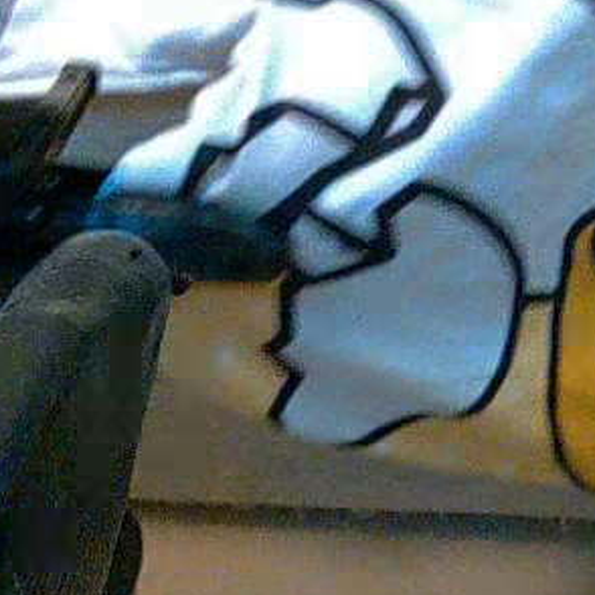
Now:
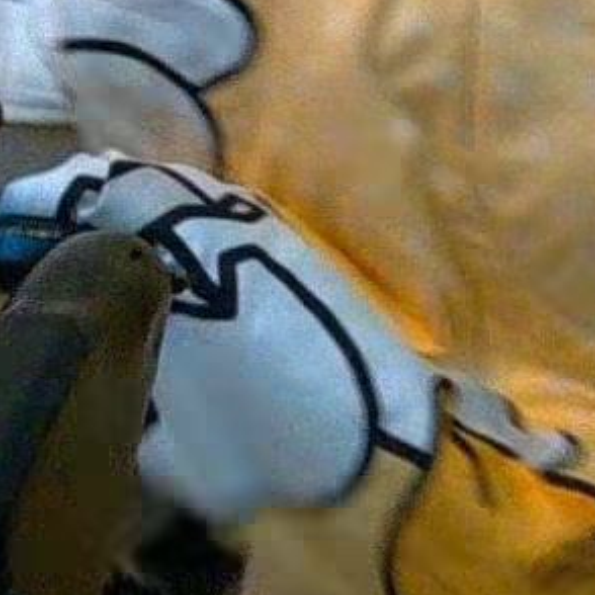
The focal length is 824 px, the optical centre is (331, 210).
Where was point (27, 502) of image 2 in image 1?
on the gripper
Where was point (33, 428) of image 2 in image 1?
on the gripper
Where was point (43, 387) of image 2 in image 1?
on the gripper
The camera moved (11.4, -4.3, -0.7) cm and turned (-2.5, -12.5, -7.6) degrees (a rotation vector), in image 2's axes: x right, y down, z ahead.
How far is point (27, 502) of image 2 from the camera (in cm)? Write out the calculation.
Same point in image 1: it moves with the camera, so can't triangulate
Depth by eye ≈ 6.1 cm
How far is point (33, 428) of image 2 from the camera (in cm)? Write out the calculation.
Same point in image 1: it moves with the camera, so can't triangulate
Depth by eye ≈ 6.3 cm
